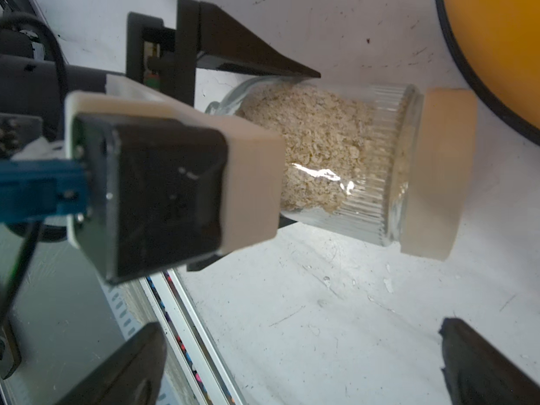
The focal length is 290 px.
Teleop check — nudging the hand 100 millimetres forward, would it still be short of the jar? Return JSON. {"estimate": false}
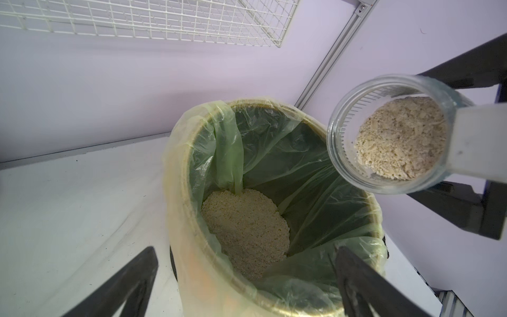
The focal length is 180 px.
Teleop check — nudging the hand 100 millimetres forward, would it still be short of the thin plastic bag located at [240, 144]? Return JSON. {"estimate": true}
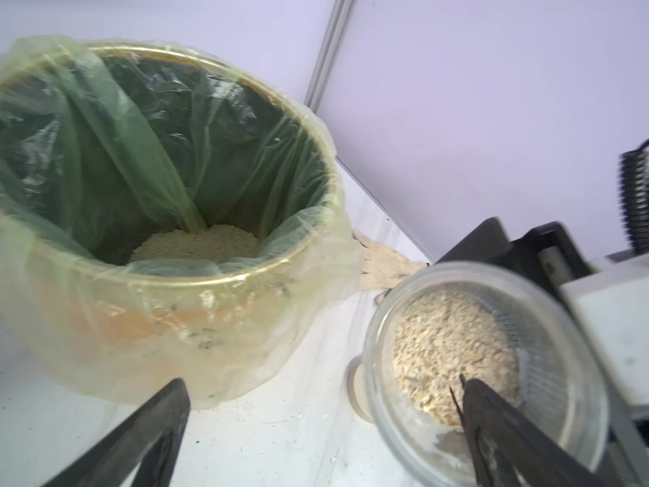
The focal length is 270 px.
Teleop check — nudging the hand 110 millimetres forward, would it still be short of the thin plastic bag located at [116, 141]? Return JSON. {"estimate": true}
